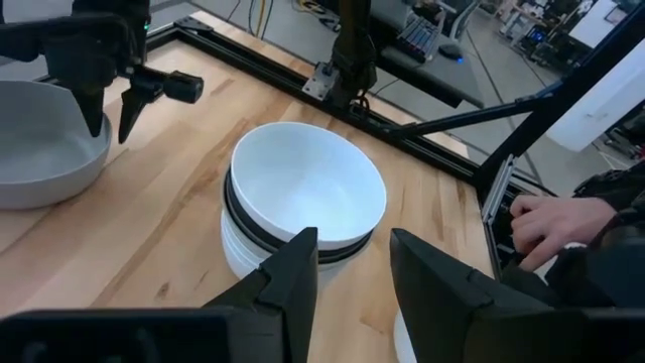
Gripper fingertips — closer to the grey bowl at <52, 155> or the top white bowl at <307, 182>? Answer in JSON.

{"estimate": "top white bowl"}

